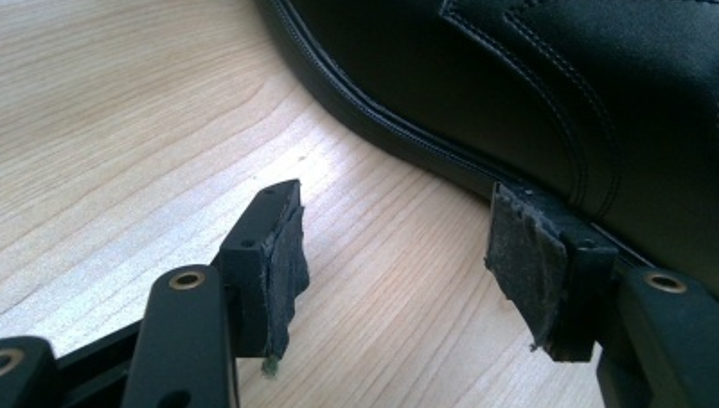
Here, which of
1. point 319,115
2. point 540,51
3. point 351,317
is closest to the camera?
point 540,51

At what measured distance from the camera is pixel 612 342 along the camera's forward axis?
70 mm

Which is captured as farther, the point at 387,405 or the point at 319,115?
the point at 319,115

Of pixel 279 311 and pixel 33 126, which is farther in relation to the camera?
pixel 33 126

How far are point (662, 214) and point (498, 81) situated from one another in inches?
2.47

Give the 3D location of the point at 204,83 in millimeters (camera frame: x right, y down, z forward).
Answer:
(-60, -47, 151)

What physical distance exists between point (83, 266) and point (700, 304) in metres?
0.147

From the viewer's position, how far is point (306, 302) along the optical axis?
0.428 feet

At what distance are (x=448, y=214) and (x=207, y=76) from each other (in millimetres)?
111

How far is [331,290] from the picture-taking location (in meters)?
0.134

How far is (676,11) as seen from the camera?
0.311 ft

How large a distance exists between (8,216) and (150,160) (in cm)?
4.2

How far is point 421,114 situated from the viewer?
5.62 inches

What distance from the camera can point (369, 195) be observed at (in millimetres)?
153

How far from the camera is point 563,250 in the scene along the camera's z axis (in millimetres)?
74

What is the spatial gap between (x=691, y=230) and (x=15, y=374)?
156 millimetres

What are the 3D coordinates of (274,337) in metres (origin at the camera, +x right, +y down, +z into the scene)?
(-0.017, 0.027, 0.078)

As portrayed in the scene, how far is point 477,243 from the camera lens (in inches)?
6.24

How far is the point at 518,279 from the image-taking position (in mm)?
92

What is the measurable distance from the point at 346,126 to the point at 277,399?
0.103 meters

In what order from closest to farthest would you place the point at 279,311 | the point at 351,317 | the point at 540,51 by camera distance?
the point at 279,311 → the point at 540,51 → the point at 351,317

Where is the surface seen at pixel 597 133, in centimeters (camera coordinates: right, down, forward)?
(6.9, -2.0, 11.3)

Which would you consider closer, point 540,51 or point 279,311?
point 279,311
